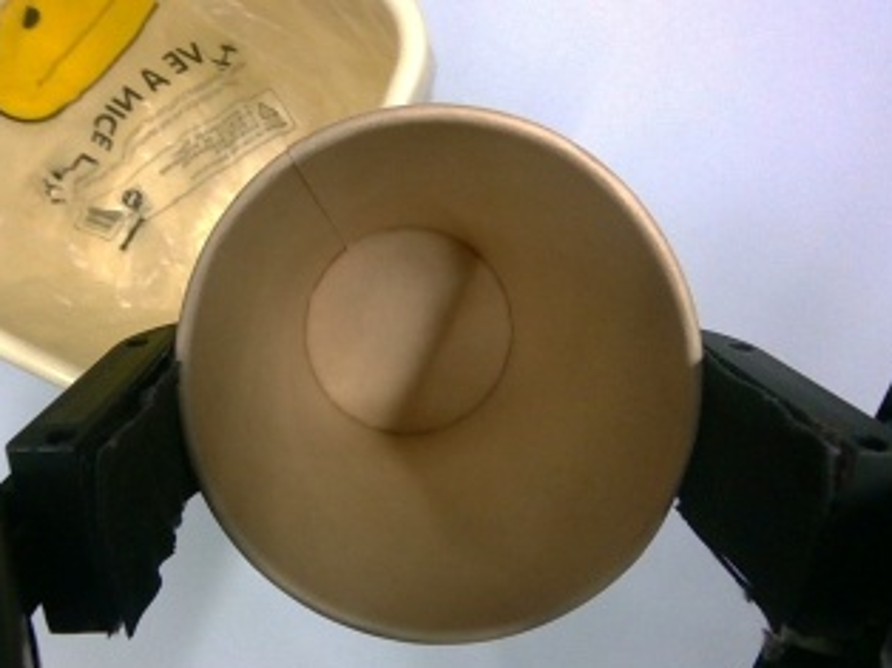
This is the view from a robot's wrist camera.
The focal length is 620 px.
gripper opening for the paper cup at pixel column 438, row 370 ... 72 mm
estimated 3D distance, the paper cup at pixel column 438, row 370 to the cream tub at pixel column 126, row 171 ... 231 mm
